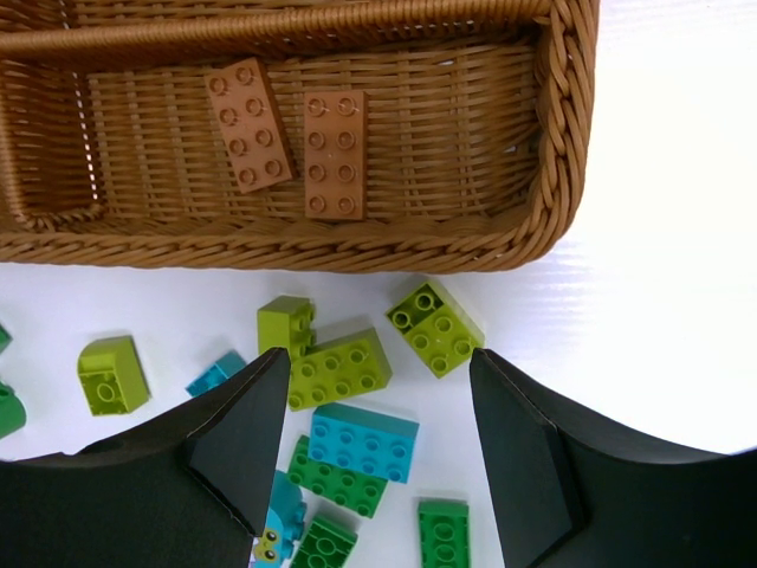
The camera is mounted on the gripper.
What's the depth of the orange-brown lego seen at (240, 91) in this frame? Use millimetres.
240 millimetres.
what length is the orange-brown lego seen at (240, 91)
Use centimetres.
6.3 centimetres.
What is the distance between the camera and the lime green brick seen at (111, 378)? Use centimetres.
30.5 centimetres.
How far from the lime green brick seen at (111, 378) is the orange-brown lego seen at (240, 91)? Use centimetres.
20.3 centimetres.
